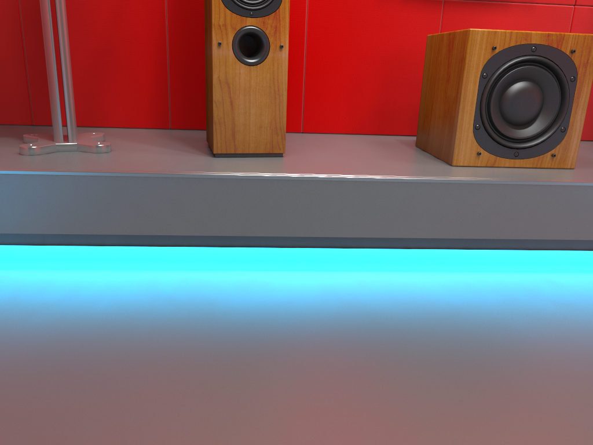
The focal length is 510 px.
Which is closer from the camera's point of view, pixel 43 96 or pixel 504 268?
pixel 504 268

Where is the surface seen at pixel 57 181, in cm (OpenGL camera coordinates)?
(-55, 10, -118)

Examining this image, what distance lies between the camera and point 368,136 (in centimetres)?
197

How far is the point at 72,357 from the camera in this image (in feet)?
2.96

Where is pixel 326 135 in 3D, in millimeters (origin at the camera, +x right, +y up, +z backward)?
(113, 331, -1953)

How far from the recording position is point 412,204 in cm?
126

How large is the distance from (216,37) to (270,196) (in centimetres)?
45

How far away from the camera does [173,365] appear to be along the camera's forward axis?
893mm

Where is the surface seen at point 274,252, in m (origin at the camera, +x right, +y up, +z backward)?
(-0.06, -0.08, -1.44)

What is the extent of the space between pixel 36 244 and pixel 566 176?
145 centimetres

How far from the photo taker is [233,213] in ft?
4.06

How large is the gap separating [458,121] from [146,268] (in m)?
0.91

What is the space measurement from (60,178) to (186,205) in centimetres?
29

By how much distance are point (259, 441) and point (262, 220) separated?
2.01 ft

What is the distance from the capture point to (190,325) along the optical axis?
103cm

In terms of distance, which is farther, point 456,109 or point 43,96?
point 43,96

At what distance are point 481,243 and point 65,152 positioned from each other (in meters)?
1.22

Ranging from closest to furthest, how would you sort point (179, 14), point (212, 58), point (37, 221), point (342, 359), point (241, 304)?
point (342, 359) < point (241, 304) < point (37, 221) < point (212, 58) < point (179, 14)

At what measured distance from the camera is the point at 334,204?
125 cm

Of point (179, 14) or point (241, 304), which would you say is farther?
point (179, 14)

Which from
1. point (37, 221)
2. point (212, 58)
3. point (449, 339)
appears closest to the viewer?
point (449, 339)

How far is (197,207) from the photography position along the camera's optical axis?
4.03ft

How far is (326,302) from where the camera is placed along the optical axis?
3.77ft
